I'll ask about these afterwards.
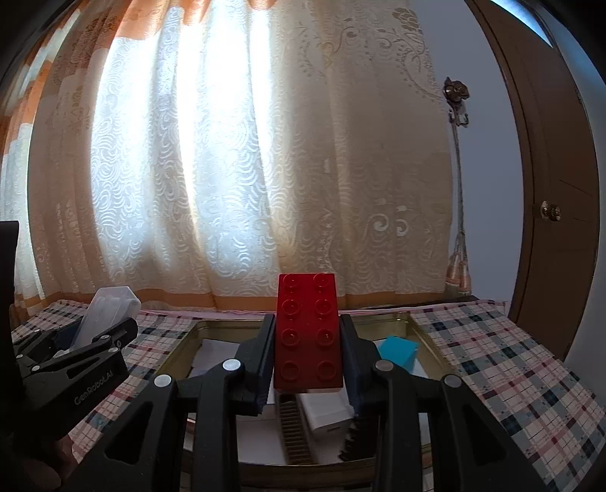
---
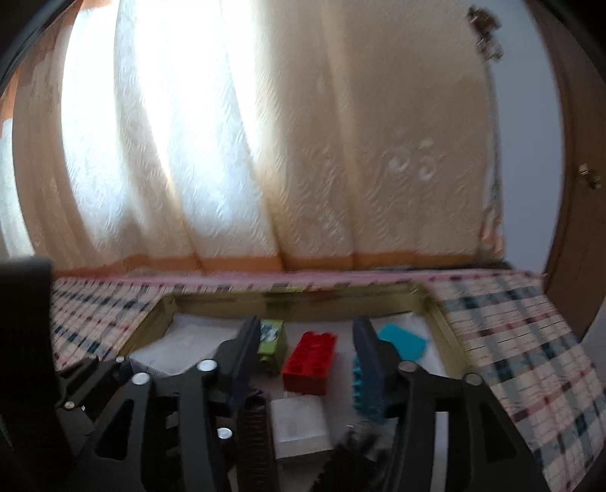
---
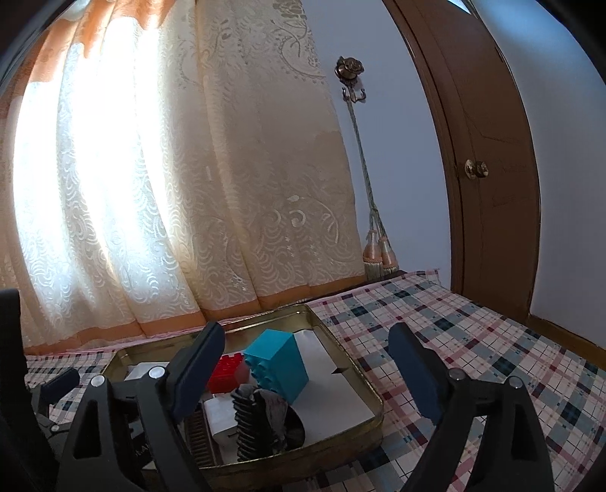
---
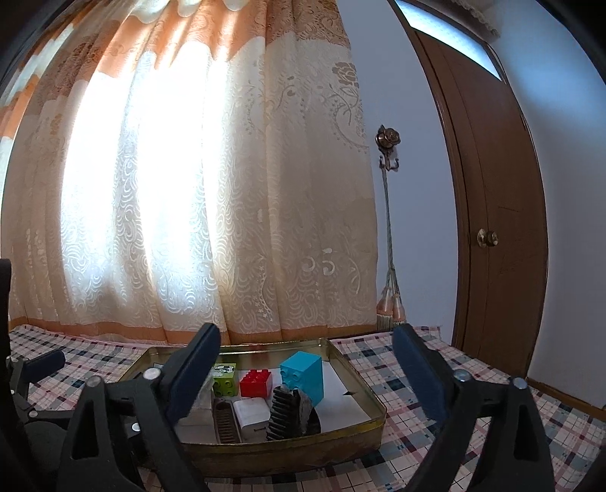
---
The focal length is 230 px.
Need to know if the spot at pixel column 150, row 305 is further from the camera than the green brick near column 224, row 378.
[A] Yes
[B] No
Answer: A
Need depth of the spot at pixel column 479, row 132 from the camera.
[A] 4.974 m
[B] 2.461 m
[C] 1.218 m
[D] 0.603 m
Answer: D
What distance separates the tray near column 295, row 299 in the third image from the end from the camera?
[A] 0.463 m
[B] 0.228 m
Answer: B
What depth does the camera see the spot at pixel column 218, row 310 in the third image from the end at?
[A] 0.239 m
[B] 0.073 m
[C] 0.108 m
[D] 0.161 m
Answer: A
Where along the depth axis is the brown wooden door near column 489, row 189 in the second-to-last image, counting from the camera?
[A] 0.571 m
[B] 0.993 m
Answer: A
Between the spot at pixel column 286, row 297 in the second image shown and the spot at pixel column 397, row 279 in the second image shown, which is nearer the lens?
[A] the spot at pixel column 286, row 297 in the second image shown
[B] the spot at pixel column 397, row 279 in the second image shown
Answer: A
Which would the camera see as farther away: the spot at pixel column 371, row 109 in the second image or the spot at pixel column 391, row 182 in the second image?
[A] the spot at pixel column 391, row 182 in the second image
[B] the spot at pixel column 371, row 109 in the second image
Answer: A
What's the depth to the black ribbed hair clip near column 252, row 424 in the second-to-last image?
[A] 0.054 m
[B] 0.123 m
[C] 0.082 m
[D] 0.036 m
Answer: B
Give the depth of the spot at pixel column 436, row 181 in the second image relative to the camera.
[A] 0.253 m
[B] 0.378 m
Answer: A
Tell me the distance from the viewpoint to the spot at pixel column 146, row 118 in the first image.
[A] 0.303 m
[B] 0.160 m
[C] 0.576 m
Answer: A
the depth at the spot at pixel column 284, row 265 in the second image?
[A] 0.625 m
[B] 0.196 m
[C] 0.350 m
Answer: C
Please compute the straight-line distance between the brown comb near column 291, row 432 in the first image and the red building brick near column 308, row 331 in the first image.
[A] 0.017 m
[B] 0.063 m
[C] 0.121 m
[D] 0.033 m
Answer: C
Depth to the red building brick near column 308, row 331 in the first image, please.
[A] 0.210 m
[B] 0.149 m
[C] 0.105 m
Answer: C
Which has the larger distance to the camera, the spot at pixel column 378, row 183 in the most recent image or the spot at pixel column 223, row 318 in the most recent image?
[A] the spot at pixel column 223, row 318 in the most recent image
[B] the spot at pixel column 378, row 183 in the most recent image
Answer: B
